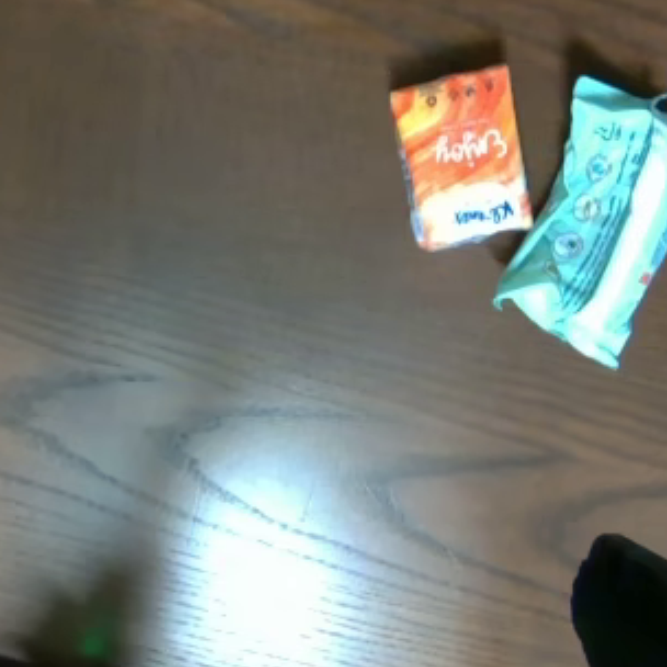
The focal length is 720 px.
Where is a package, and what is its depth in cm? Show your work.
Position in the image: (643, 152)
Edge pixels: (564, 339), (657, 100)
Size in the image = √((657 − 564)² + (339 − 100)²) = 256 px
Real size ≈ 11.6 cm
Depth = focal length × real size / size in the image = 720 × 11.6 / 256 = 32.6 cm
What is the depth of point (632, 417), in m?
0.365
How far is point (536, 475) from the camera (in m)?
0.375
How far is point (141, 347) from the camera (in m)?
0.382
